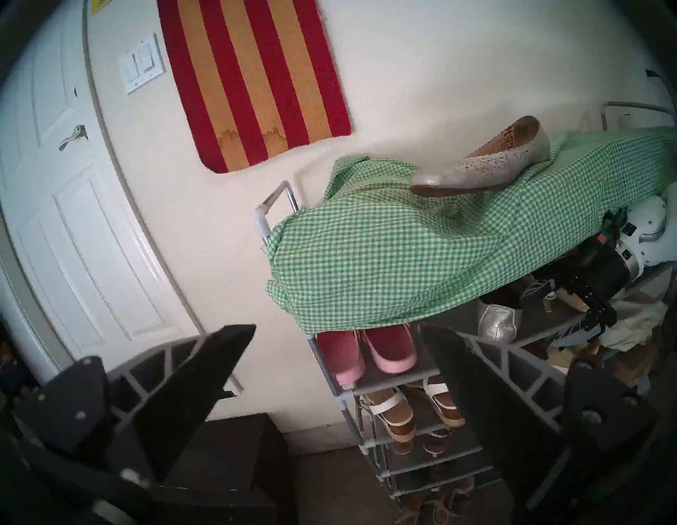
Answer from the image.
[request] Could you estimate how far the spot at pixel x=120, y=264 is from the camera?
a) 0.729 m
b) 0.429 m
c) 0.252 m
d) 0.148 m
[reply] a
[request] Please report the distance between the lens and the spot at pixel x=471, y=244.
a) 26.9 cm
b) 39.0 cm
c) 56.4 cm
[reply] a
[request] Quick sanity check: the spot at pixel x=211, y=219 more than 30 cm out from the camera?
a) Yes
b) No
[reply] a
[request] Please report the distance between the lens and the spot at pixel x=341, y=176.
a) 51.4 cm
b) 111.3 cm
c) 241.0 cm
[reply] a
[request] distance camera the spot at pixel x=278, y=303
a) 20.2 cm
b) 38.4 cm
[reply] b
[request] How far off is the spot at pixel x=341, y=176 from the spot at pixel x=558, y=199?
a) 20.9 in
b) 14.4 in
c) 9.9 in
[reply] b
